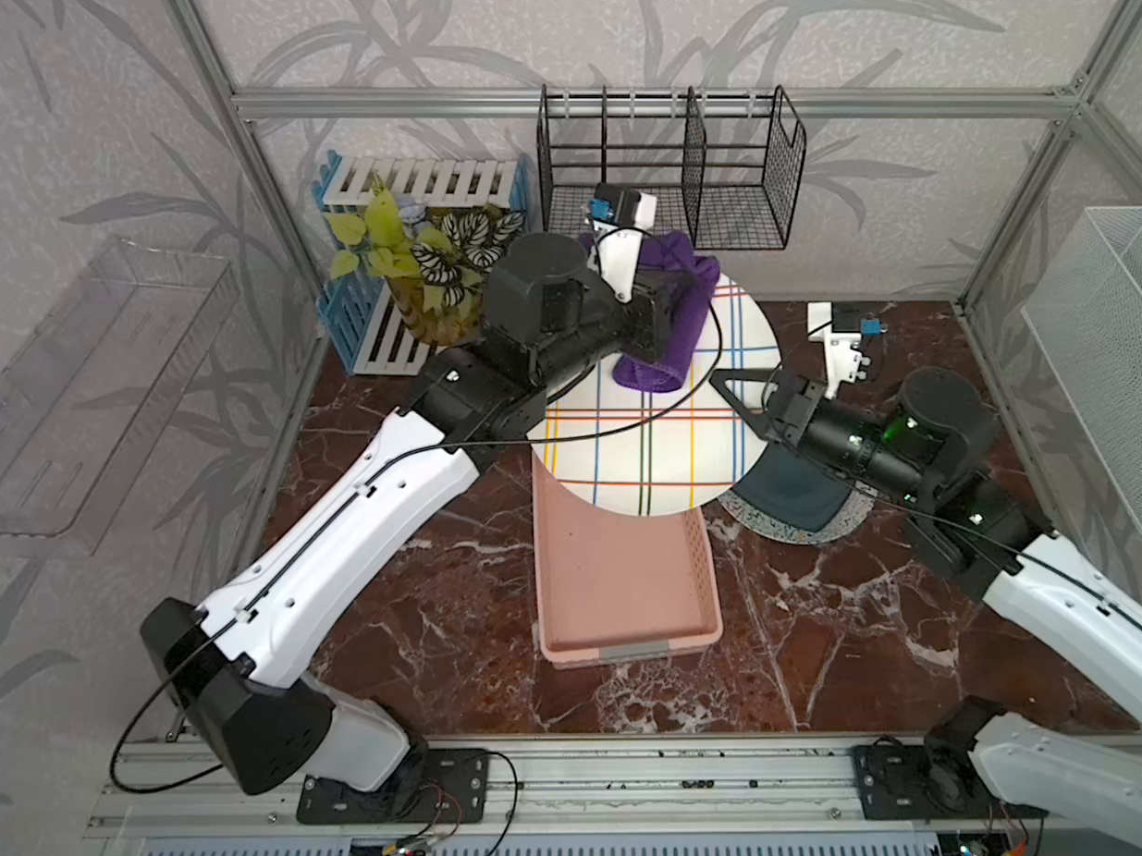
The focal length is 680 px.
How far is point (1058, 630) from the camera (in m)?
0.482
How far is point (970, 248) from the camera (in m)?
1.187
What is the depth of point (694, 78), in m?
0.962
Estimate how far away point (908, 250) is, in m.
1.207
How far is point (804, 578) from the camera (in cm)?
90.8
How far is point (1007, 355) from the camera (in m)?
1.186
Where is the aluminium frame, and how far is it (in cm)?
(664, 101), 93.8 cm
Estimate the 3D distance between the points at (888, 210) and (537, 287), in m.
0.869
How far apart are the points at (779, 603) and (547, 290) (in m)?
0.608
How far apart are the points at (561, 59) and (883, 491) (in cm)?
70.4
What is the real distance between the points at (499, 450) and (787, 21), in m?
0.730
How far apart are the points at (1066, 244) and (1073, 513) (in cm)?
42.5
